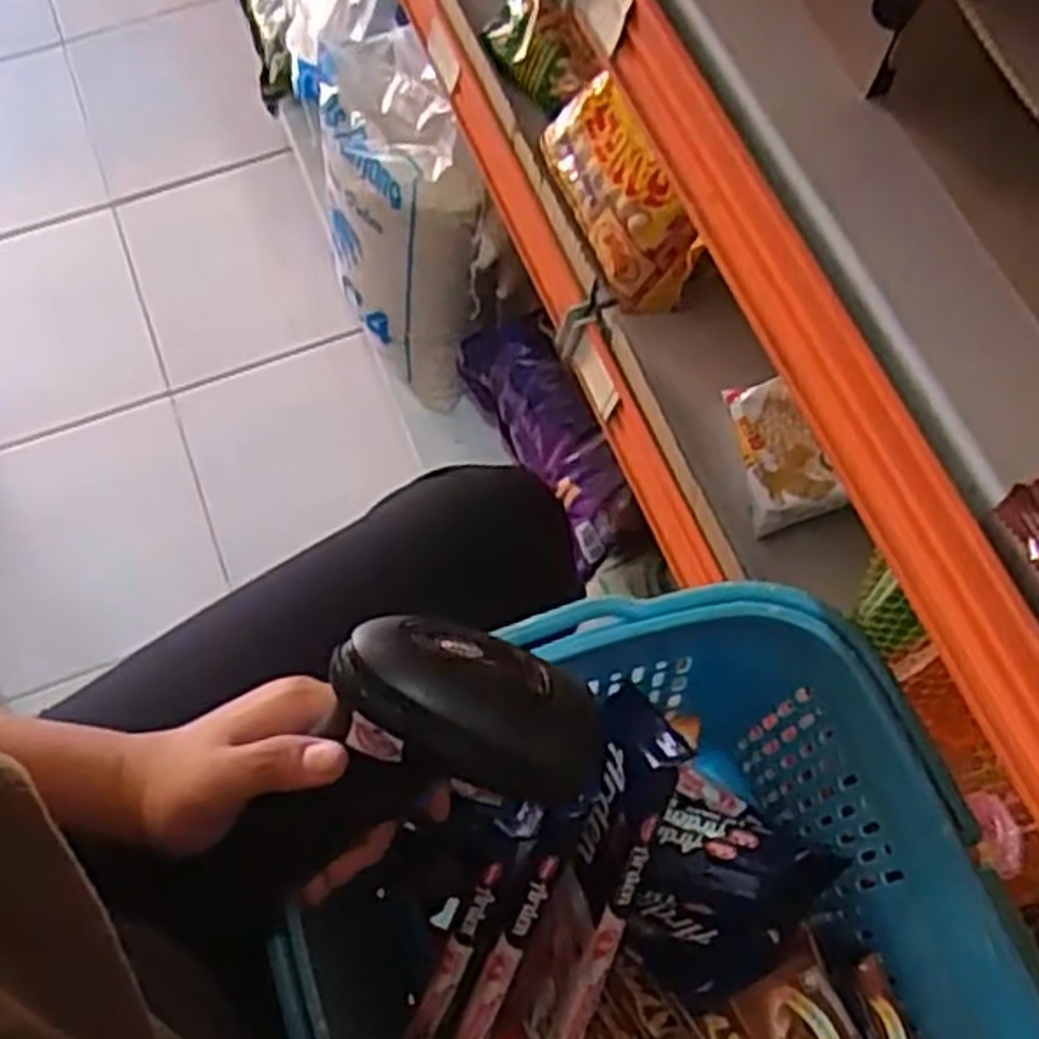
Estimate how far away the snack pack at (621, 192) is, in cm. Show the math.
Edge pixels: (572, 99), (676, 305)
True span ≈ 14.2 cm
Span in pixels = √((676 - 572)² + (305 - 99)²) = 231 px
Focal length ≈ 1040 px
Distance from the camera = focal length × true span / span in pixels = 1040 × 14.2 / 231 = 63.9 cm
